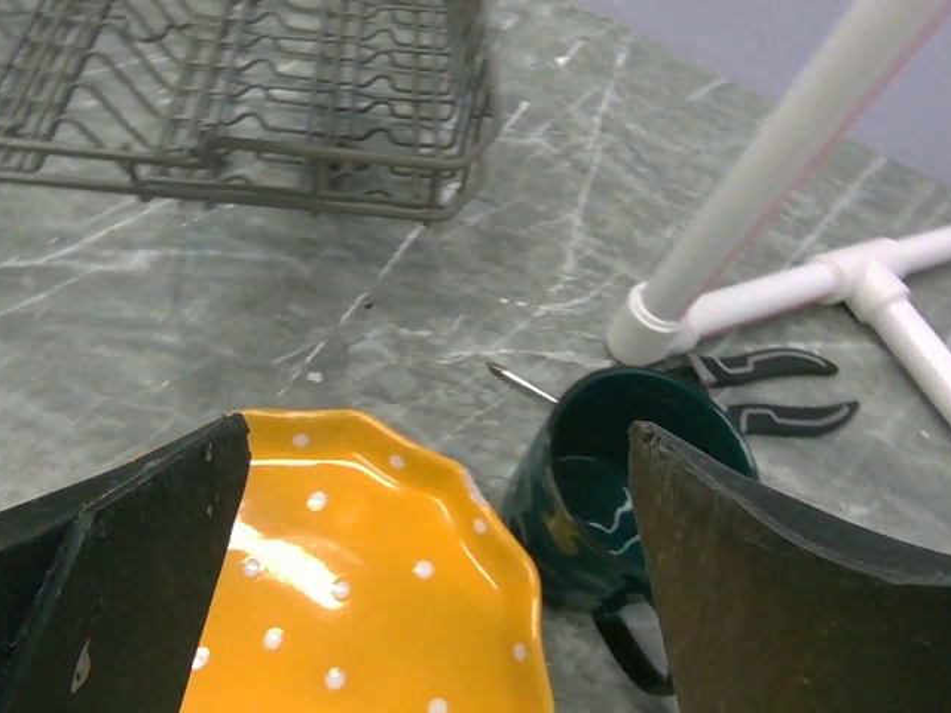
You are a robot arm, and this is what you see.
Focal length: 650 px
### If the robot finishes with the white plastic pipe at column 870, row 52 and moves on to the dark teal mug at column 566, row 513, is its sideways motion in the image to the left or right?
left

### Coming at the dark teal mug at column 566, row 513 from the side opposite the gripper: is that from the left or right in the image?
right

